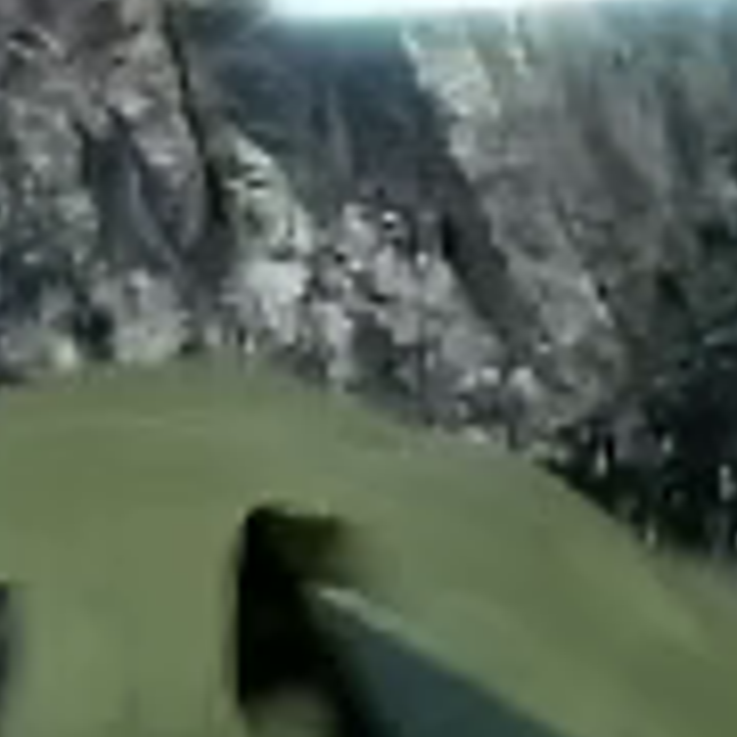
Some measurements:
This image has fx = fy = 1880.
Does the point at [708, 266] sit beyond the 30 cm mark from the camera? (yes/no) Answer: Yes
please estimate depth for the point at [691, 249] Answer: 45.8 cm
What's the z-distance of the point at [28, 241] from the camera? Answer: 47.3 cm
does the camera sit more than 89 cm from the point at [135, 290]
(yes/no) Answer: No
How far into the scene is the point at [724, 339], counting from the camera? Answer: 45.4 cm
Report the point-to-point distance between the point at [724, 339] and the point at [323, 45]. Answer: 12.2 cm
